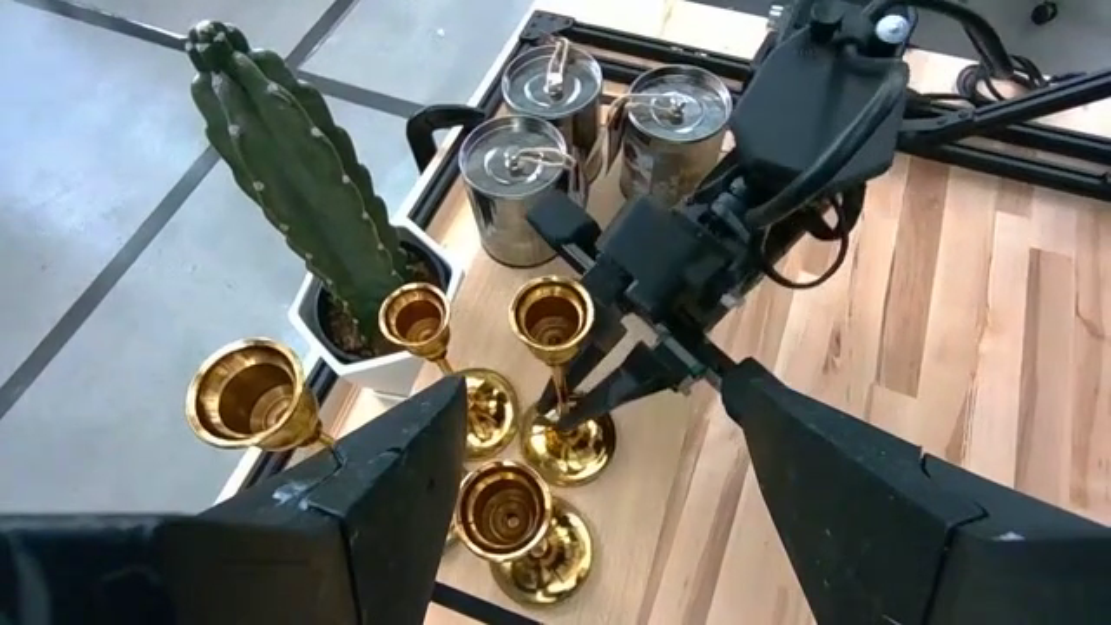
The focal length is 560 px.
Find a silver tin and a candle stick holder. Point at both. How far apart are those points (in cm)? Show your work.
Silver tin: at (681, 103), depth ~ 41.4 cm
Candle stick holder: at (568, 457), depth ~ 38.1 cm
Difference in the image plane ~ 26.7 cm
Depth difference = 41.4 - 38.1 = 3.3 cm
Total distance = sqrt(difference in the image plane**2 + depth difference**2) = sqrt(26.7**2 + 3.3**2) = 26.9 cm
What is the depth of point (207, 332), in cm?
179.8
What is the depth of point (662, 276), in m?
0.273
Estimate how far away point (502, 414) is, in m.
0.389
